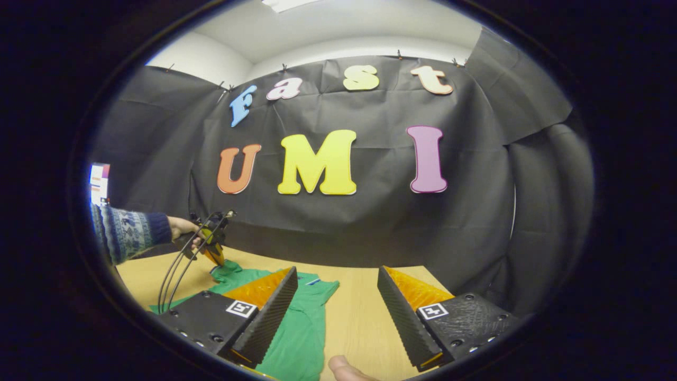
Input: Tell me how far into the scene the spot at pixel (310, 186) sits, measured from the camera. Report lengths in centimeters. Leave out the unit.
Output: 70.3
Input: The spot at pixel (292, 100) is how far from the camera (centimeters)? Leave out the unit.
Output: 77.4
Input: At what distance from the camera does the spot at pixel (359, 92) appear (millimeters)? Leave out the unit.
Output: 703
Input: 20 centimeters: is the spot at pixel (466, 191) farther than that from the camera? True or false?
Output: true
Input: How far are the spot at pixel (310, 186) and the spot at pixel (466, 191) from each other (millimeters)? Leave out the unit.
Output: 650
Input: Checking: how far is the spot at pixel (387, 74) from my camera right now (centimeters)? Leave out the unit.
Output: 68.3
